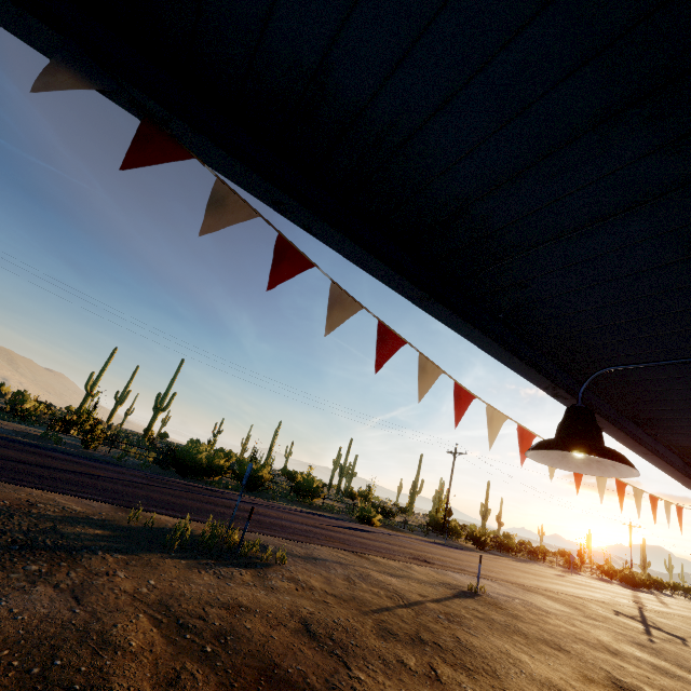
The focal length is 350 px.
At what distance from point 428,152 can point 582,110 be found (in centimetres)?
83

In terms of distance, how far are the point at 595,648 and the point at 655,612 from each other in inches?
814

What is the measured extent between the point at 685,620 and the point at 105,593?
114ft

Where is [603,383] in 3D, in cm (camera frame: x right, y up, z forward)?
(328, -49, 440)

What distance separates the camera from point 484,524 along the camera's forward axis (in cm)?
4819

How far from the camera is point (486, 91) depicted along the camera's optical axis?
73.0 inches

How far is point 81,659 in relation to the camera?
10.5ft

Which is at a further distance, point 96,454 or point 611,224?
point 96,454

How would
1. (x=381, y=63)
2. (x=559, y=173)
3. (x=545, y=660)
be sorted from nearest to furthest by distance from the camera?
(x=381, y=63), (x=559, y=173), (x=545, y=660)

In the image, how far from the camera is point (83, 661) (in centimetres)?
317

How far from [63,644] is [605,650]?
1229cm

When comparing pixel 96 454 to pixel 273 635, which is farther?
pixel 96 454

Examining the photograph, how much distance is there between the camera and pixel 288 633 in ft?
15.9

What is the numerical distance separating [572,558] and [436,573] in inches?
1231

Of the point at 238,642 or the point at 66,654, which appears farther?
the point at 238,642

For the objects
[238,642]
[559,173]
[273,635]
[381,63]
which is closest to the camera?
[381,63]

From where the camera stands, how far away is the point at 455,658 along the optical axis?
19.0 feet

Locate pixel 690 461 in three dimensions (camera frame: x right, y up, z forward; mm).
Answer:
(5956, -2004, 5965)

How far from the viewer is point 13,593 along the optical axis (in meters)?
3.80

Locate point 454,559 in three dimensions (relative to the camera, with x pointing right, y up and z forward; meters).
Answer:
(5.39, -10.65, 17.17)

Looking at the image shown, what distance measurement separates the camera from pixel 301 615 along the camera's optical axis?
5477mm

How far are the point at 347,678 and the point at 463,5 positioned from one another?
20.3 feet

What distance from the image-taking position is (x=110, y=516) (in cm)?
744
